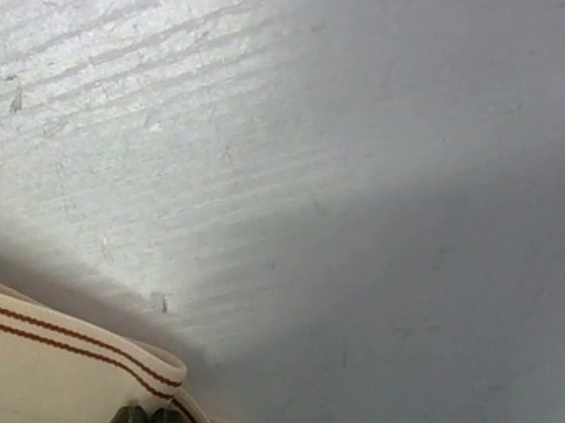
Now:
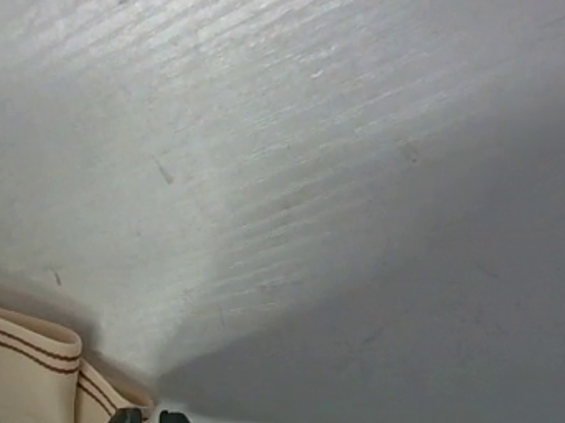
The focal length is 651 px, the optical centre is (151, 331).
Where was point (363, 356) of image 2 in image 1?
[489, 406]
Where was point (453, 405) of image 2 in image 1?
out of view
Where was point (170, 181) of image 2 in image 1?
[325, 216]
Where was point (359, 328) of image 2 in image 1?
[491, 378]
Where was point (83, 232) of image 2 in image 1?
[210, 260]
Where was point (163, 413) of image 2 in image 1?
moved
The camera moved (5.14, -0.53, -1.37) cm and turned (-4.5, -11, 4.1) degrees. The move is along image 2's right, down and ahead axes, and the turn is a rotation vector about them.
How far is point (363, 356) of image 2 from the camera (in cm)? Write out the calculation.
Match in image 1: (489, 406)
Lens distortion: small
Without the rotation = (489, 406) rotated by (4.5, 11, -4.1) degrees = (669, 329)
Disparity in x = 669 − 363 = 306 px
Pixels from centre = 669 − 151 = 518 px
Depth = (focal length × move right − pixels from centre × move ahead) / disparity = (651 × 5.14 − 518 × (-1.37)) / 306 = (3346.14 − (-709.66)) / 306 = 4055.8 / 306 = 13.3 cm
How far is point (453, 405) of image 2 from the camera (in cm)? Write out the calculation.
Match in image 1: out of view, so can't triangulate
Depth by eye ≈ 12.9 cm
